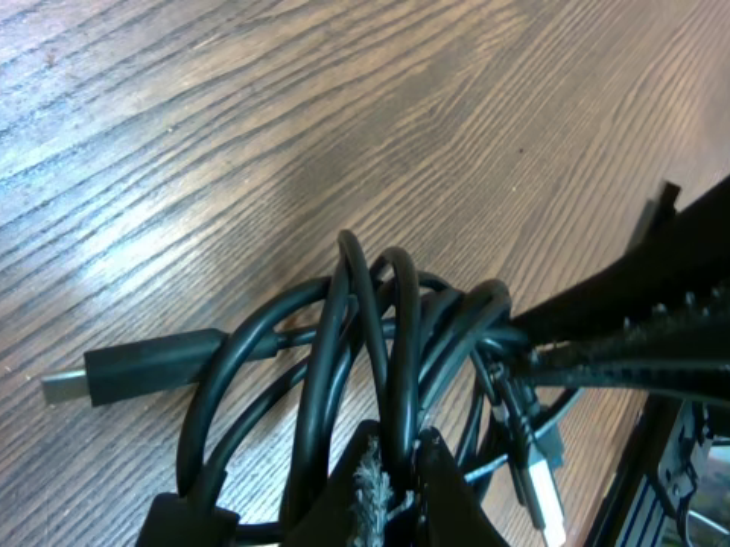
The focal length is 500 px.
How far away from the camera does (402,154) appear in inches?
9.46

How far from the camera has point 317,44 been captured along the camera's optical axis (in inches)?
8.42

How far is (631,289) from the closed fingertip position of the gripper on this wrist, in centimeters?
7.4

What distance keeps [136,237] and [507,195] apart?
19.9cm

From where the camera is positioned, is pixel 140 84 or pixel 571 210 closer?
pixel 140 84

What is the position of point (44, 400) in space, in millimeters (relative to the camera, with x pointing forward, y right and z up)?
(157, -96, -38)

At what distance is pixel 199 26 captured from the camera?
7.32 inches

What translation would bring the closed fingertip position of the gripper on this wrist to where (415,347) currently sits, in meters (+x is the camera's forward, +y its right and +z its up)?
(0.004, 0.003, 0.019)

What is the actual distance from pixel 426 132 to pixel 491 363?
143mm

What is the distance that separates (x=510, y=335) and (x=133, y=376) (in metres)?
0.115

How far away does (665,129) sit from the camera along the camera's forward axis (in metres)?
0.412

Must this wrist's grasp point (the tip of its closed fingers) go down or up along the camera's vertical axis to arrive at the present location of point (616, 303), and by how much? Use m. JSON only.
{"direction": "up", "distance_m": 0.026}

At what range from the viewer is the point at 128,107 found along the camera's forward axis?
0.172 meters

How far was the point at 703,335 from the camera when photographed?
10.7 cm

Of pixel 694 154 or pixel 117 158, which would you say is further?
pixel 694 154

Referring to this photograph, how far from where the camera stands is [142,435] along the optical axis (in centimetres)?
17.2

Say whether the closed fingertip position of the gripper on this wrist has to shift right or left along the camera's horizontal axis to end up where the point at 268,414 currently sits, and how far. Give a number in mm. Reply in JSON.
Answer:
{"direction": "left", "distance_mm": 45}

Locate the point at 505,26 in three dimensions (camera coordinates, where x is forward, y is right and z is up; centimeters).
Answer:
(28.8, 8.4, 14.8)

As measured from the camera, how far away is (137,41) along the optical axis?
0.174 metres

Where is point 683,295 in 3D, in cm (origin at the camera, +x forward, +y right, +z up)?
(11.7, 8.0, -0.6)

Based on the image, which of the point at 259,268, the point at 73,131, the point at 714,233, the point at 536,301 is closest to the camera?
the point at 714,233

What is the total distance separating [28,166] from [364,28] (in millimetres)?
148

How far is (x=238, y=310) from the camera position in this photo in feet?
0.629

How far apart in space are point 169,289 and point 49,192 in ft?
0.151

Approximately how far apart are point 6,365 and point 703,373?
0.198 metres

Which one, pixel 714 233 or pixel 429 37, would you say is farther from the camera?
pixel 429 37

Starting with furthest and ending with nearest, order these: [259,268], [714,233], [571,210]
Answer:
[571,210] → [259,268] → [714,233]
